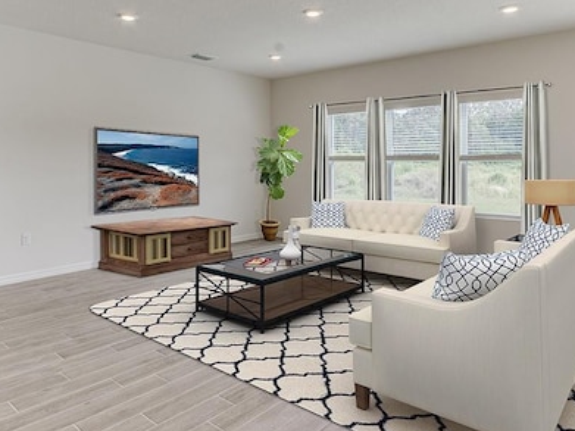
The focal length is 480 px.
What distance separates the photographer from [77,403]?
95.8 inches

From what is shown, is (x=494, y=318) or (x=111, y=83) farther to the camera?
(x=111, y=83)

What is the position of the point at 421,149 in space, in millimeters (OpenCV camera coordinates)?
(1735, -861, 6239)

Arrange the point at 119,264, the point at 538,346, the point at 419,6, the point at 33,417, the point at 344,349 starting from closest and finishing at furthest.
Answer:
1. the point at 538,346
2. the point at 33,417
3. the point at 344,349
4. the point at 419,6
5. the point at 119,264

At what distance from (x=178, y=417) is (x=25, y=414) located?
748mm

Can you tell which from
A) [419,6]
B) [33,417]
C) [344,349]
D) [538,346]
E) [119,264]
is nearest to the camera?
[538,346]

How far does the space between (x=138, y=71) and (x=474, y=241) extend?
447 cm

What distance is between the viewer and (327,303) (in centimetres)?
403

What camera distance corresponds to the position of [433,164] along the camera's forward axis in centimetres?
618

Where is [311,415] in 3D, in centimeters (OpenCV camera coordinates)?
(11, 96, 233)

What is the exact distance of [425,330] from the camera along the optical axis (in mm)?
2071

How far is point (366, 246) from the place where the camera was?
5017 millimetres

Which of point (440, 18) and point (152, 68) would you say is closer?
point (440, 18)

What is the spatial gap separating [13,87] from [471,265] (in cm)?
478

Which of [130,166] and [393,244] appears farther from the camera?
[130,166]

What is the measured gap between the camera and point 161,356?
9.98 feet

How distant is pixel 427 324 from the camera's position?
207 centimetres

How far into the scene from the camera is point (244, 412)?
237cm

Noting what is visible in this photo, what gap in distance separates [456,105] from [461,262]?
4133 millimetres

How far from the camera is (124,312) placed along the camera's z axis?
392cm

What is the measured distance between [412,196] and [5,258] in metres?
4.87

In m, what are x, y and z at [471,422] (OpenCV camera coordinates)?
(0.75, 0.85, 1.99)

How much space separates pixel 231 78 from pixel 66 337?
192 inches
